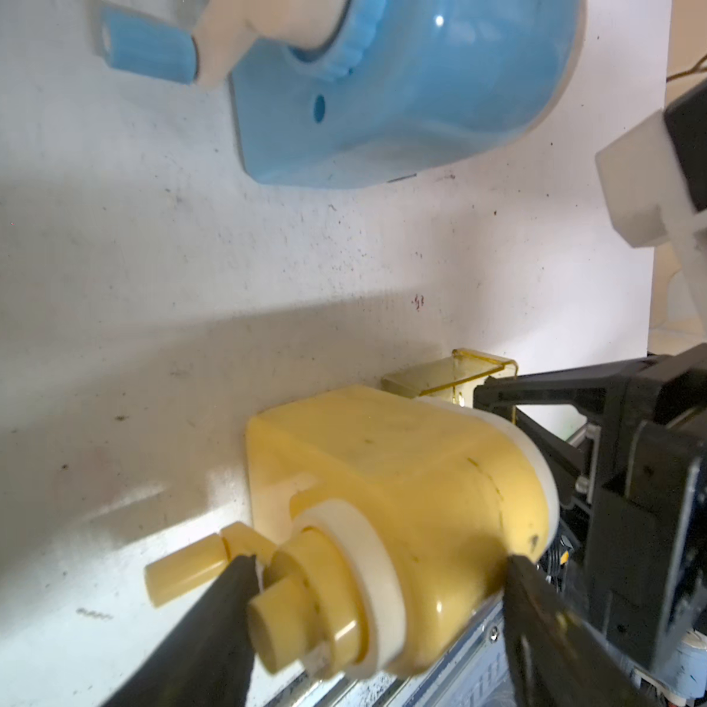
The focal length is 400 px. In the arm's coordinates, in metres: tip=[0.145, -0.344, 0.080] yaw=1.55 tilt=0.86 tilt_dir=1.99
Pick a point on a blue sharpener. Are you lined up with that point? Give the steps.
Blue sharpener: pixel (400, 92)
Where the gripper would land if lowered straight down: (382, 576)
Offset right in the image ≈ -0.002 m
Offset up in the image ≈ 0.098 m
Image right, in the arm's axes = (cos(yaw), sin(yaw)) = (cos(1.55), sin(1.55)) = (0.021, 1.000)
Image up, in the arm's axes = (-sin(yaw), cos(yaw)) = (-1.000, 0.021)
Move = offset right · image right + offset up · image up = -0.002 · (0.021, 1.000) + 0.098 · (-1.000, 0.021) = (-0.098, 0.000) m
Goal = tip + move = (0.145, -0.344) + (-0.098, 0.000) = (0.047, -0.344) m
Length of the move = √((-0.098)² + 0.000²) = 0.098 m
Lined up (within 0.02 m)? 0.098 ≥ 0.02, so no
